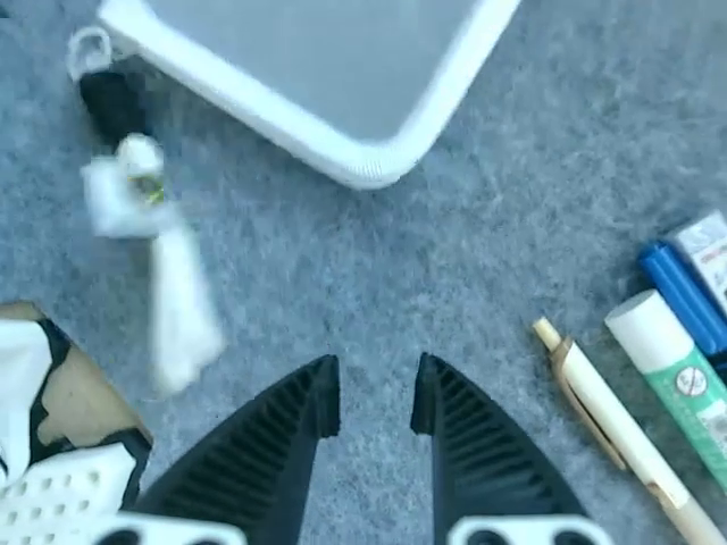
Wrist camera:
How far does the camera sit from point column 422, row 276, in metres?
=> 0.192 m
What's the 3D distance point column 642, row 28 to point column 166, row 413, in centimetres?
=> 23.0 cm
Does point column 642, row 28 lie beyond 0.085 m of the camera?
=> Yes
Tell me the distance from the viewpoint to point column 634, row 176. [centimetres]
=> 18.8 cm
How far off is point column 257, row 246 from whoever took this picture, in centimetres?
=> 19.7 cm
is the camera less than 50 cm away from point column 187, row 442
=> Yes
